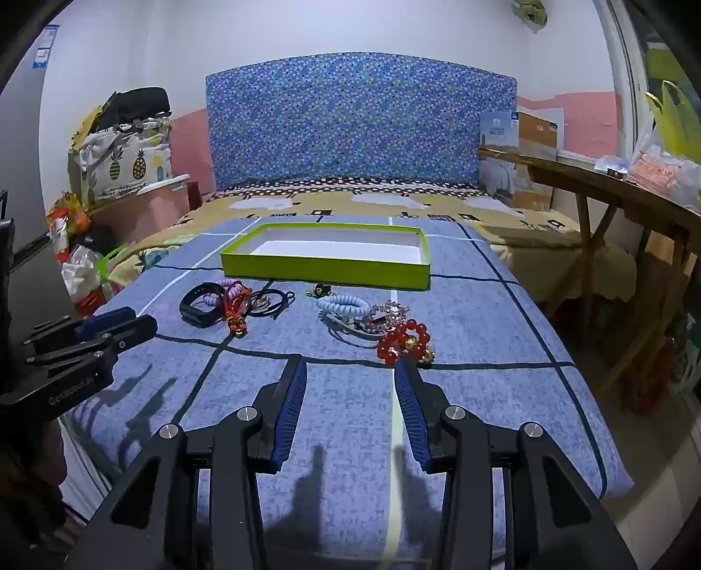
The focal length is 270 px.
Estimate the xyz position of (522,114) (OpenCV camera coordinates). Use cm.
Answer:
(84.3, -87.4, 88.5)

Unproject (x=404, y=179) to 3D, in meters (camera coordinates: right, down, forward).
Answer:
(0.335, -0.687, 1.500)

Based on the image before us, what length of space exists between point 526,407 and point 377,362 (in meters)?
0.130

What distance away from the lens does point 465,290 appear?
315 millimetres

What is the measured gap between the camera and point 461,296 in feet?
0.999

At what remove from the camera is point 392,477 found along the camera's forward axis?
130mm

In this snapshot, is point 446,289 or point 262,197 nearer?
point 446,289

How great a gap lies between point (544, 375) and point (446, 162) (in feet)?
5.172

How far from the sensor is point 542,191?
1093mm

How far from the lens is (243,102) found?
1246mm

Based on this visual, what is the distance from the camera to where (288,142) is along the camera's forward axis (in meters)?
1.397

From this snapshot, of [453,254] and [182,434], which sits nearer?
[182,434]

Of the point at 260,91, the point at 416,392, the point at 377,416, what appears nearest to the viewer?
the point at 416,392

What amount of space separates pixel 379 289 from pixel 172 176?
1.365 m

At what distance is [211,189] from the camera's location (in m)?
1.505

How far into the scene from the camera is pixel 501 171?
116.5 cm

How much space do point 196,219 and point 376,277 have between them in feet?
3.029

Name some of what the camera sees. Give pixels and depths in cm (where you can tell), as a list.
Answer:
- shallow lime-green box (324,268): 32.5 cm
- black wristband (198,314): 25.3 cm
- red bead bracelet (403,342)
- pale blue spiral tie (344,305)
- red knotted charm (237,314): 26.0 cm
